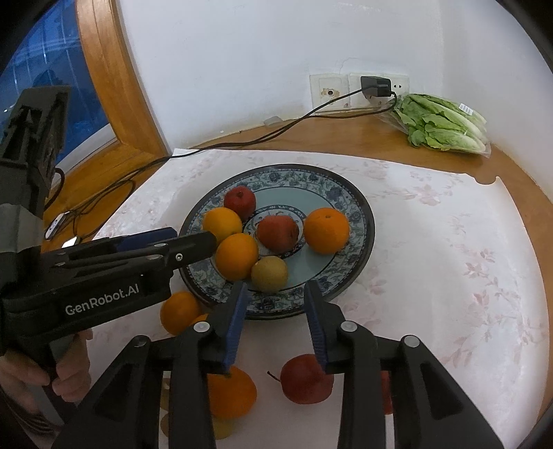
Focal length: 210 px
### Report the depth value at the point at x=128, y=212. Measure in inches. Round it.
Maybe 11 in.

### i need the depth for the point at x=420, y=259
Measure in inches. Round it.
Looks like 6 in.

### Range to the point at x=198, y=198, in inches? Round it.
It's about 10 in away.

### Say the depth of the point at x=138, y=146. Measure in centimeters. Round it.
Roughly 36 cm from the viewpoint.

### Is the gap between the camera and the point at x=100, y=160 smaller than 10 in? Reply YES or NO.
NO

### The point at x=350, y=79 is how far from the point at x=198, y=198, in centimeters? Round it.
The distance is about 40 cm.

